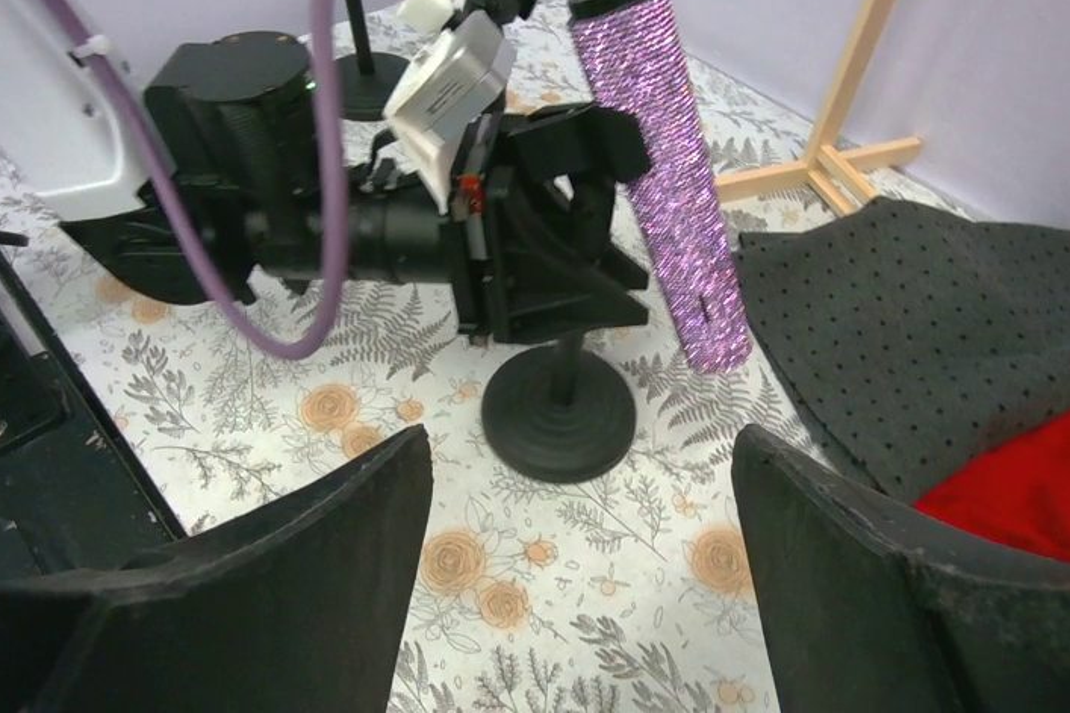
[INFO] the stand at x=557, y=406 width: 0.105 m
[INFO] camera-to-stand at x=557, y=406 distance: 0.447 m
